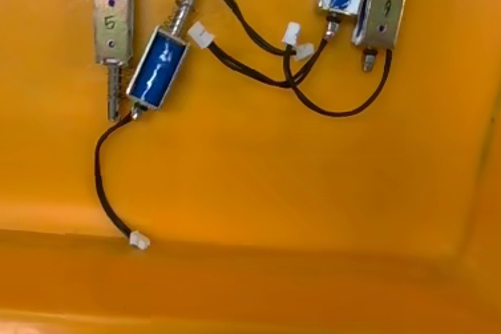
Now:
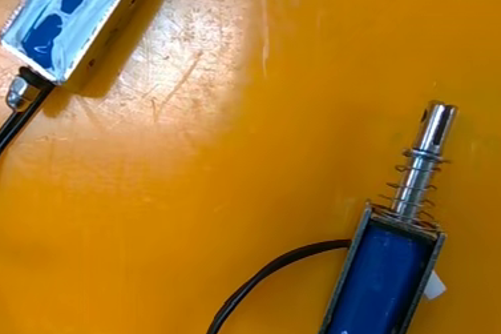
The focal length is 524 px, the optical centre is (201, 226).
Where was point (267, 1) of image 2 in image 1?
out of view
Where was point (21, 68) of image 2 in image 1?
out of view
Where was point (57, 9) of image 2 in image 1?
out of view
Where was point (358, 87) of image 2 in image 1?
out of view
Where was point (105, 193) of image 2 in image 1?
out of view
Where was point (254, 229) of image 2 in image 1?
out of view
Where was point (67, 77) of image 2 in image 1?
out of view
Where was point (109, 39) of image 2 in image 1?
out of view
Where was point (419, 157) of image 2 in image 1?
out of view
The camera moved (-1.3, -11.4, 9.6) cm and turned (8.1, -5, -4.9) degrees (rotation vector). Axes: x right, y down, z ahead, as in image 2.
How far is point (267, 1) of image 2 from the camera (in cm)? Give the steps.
Match in image 1: out of view, so can't triangulate
Depth: about 10.8 cm
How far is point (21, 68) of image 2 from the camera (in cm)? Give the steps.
Match in image 1: out of view, so can't triangulate
Depth: about 10.4 cm
